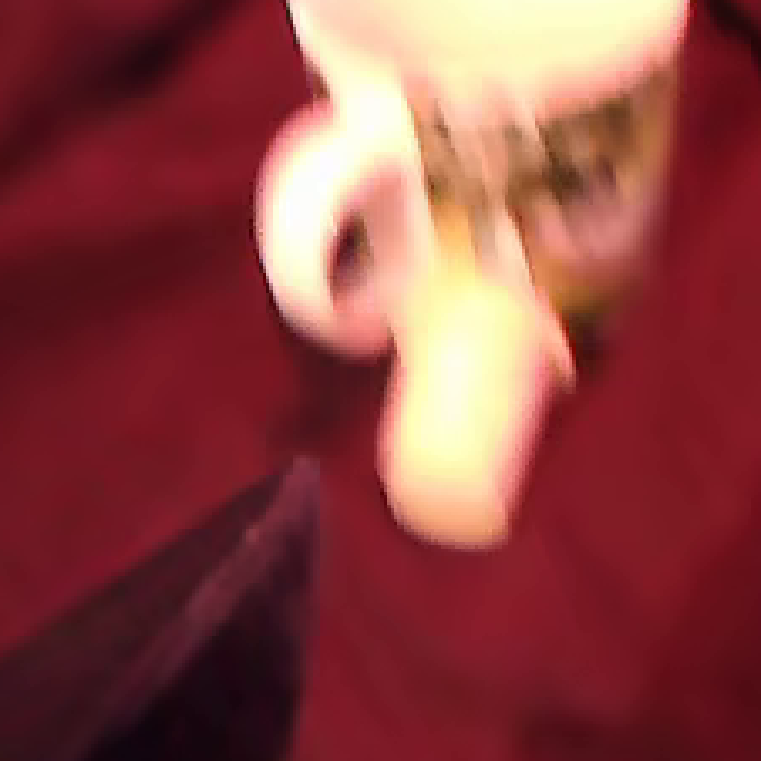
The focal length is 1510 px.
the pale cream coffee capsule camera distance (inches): 12.0
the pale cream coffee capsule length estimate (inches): 2.1
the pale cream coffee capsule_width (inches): 1.2
